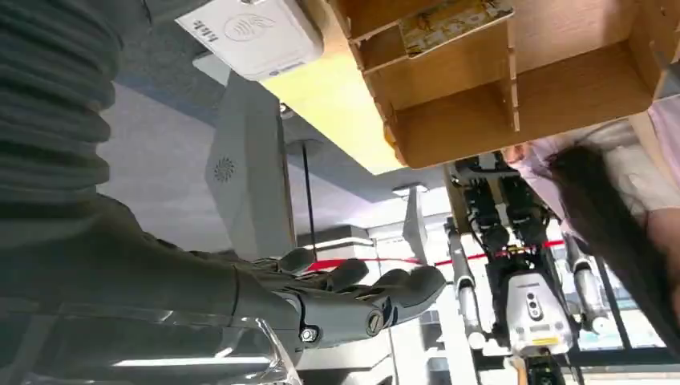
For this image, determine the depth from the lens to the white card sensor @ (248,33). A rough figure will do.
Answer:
1 foot.
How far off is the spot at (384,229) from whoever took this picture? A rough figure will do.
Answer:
19 feet.
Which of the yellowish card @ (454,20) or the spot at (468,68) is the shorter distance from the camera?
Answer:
The yellowish card @ (454,20).
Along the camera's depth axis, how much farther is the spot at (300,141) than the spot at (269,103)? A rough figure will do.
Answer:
3 feet.
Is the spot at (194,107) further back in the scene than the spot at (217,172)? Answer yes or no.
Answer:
Yes.
